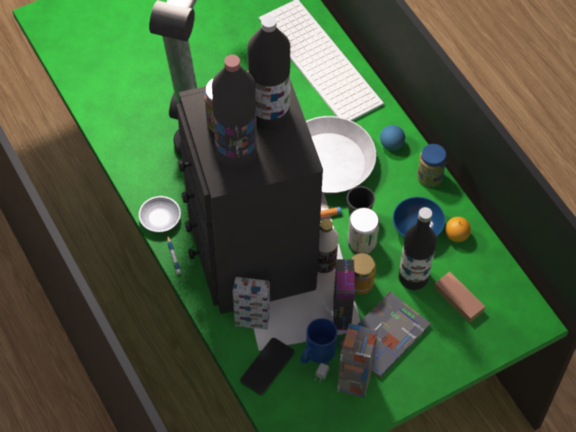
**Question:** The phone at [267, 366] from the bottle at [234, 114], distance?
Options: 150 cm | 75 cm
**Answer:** 75 cm

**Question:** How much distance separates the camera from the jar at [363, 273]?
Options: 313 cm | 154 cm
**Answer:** 313 cm

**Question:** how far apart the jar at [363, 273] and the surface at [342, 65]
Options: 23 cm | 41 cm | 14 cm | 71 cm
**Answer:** 71 cm

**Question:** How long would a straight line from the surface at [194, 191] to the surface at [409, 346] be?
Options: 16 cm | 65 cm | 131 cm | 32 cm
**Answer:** 65 cm

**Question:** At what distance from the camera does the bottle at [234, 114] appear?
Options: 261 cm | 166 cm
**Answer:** 261 cm

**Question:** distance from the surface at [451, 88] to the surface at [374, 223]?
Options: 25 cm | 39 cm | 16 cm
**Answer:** 39 cm

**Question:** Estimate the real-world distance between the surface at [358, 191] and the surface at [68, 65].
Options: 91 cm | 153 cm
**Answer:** 91 cm

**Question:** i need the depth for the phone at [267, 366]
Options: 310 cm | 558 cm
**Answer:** 310 cm

